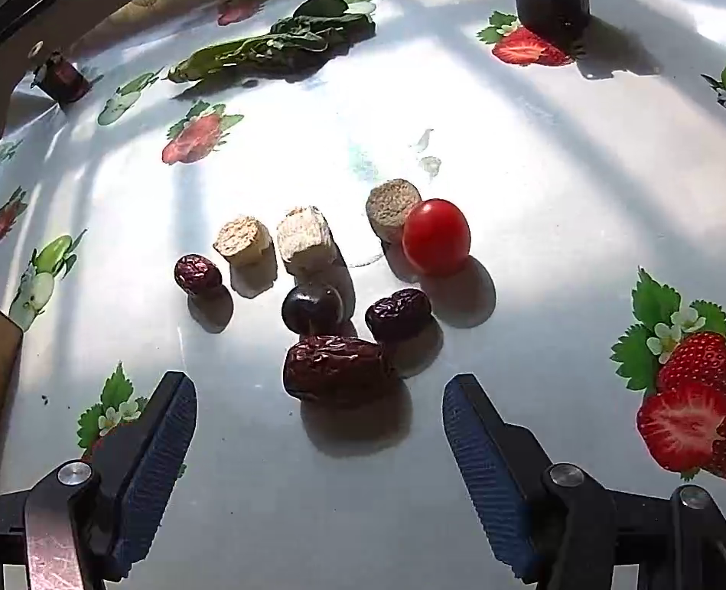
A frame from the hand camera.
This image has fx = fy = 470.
Comparing point column 353, row 8 and point column 440, row 389, the more distant object is point column 353, row 8.
Comparing point column 280, row 64 and point column 247, row 430, the more distant object is point column 280, row 64.
Comparing point column 47, row 186 and point column 359, row 372, the more distant object is point column 47, row 186.
Point column 138, row 96 is at a depth of 43.1 centimetres.
A straight line from point column 47, row 186 to point column 247, row 430 would be 37.7 centimetres long.
